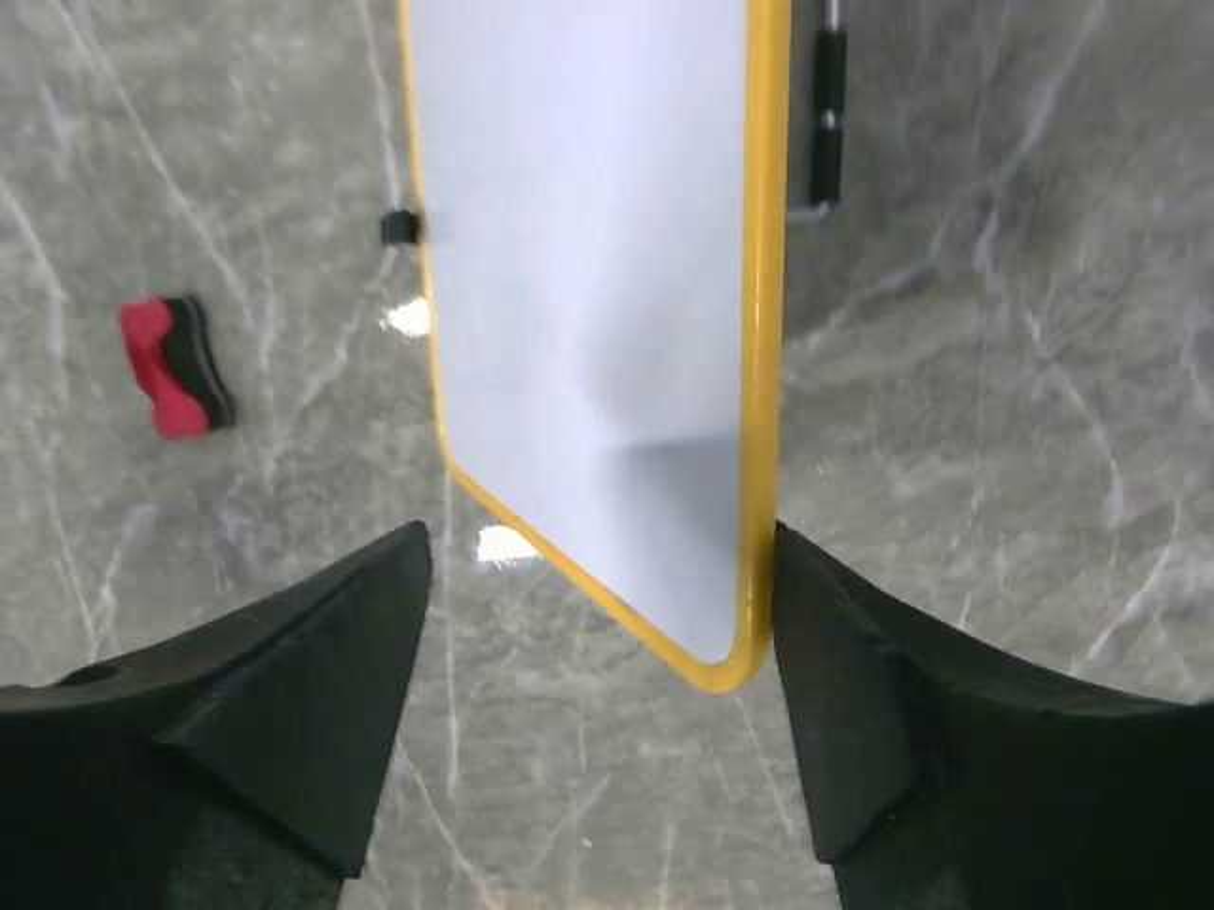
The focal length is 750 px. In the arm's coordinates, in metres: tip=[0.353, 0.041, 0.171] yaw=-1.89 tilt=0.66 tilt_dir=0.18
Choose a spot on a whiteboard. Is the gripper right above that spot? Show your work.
Whiteboard: pixel (600, 143)
Where the gripper would land: (646, 492)
Offset right in the image: about -0.017 m
Offset up in the image: about 0.079 m
Image right, in the arm's axes = (cos(yaw), sin(yaw)) = (cos(-1.89), sin(-1.89)) = (-0.314, -0.949)
Image up, in the arm's axes = (-sin(yaw), cos(yaw)) = (0.949, -0.314)
Move = offset right * image right + offset up * image up = -0.017 * (-0.314, -0.949) + 0.079 * (0.949, -0.314) = (0.080, -0.009) m
Goal = tip + move = (0.353, 0.041) + (0.080, -0.009) = (0.433, 0.032) m
Length of the move = sqrt(0.080^2 + (-0.009)^2) = 0.081 m
Lined up (within 0.02 m)? 0.081 >= 0.02, so no
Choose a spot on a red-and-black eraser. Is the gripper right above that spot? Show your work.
Red-and-black eraser: pixel (171, 355)
Where the gripper would land: (646, 492)
Offset right in the image: about -0.288 m
Offset up in the image: about -0.002 m
Image right, in the arm's axes = (cos(yaw), sin(yaw)) = (cos(-1.89), sin(-1.89)) = (-0.314, -0.949)
Image up, in the arm's axes = (-sin(yaw), cos(yaw)) = (0.949, -0.314)
Move = offset right * image right + offset up * image up = -0.288 * (-0.314, -0.949) + (-0.002) * (0.949, -0.314) = (0.089, 0.274) m
Goal = tip + move = (0.353, 0.041) + (0.089, 0.274) = (0.442, 0.315) m
Length of the move = sqrt(0.089^2 + 0.274^2) = 0.288 m
Lined up (within 0.02 m)? 0.288 >= 0.02, so no
